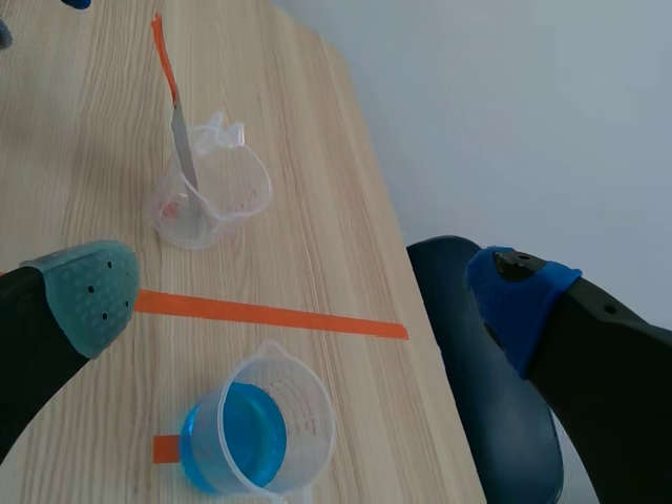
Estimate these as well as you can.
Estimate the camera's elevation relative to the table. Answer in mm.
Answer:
331
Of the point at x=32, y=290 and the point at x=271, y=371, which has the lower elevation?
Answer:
point at x=271, y=371
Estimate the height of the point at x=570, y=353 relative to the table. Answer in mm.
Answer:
304
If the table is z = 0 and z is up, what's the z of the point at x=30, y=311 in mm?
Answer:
243
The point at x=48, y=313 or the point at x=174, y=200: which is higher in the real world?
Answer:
point at x=48, y=313
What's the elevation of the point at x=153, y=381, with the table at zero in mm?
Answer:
0
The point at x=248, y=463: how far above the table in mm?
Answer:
16
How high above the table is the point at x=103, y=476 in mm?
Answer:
0
